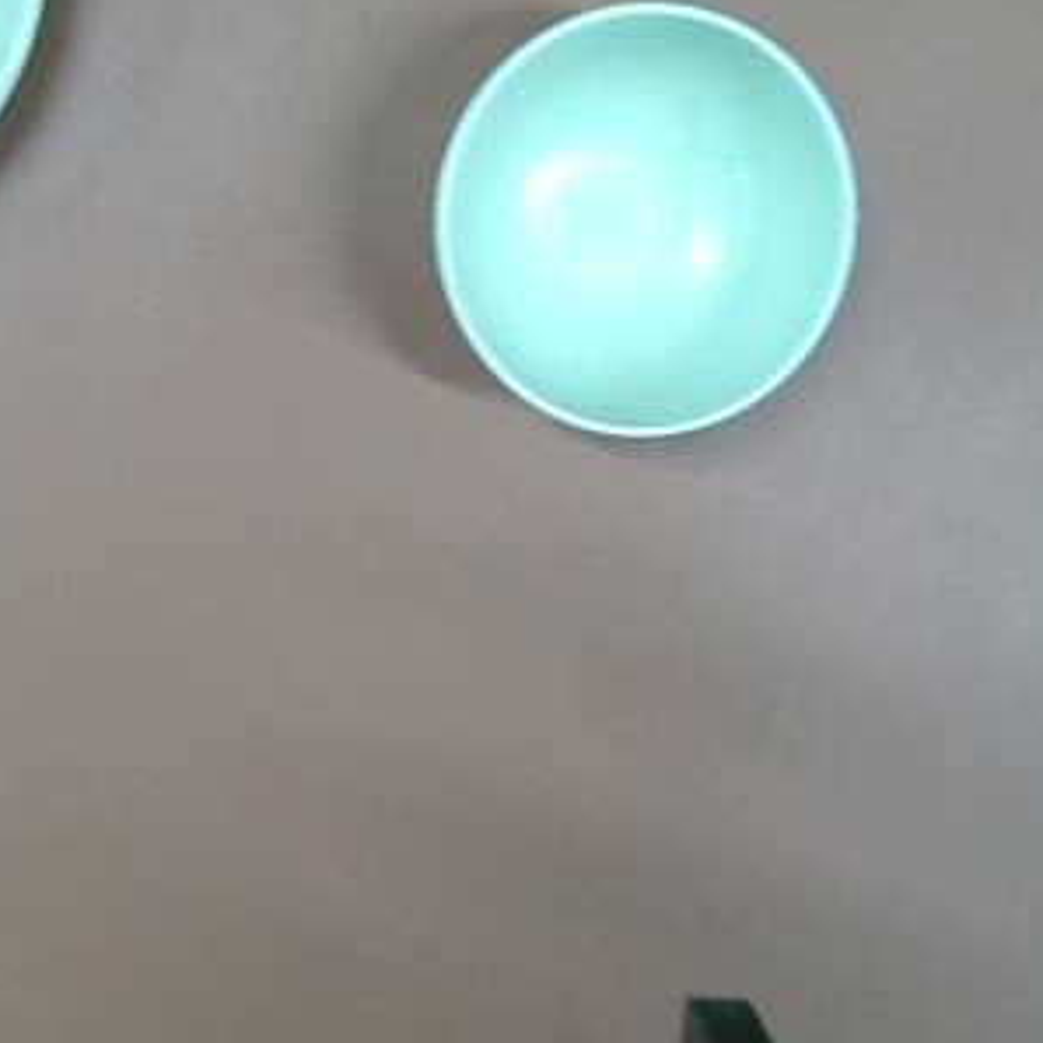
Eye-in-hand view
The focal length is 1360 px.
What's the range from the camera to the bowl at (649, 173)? Its depth is about 47.8 centimeters.
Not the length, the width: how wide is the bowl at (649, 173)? Maybe 13.6 centimeters.
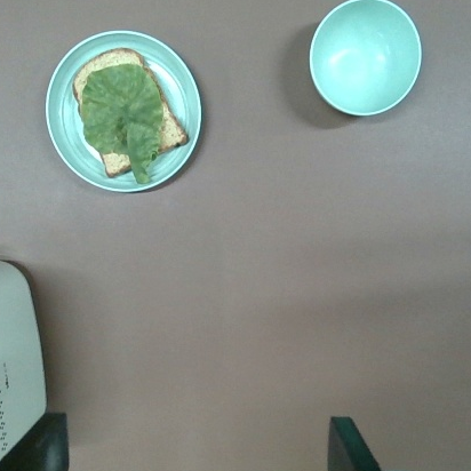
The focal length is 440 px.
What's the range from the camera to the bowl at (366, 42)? Its depth is about 56.9 centimeters.
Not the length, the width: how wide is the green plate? Maybe 19.9 centimeters.
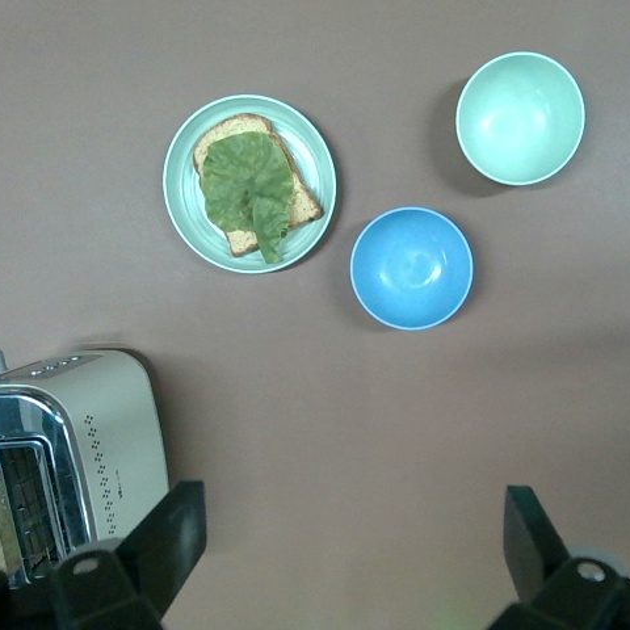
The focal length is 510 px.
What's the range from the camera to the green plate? Its depth is about 58.6 centimeters.
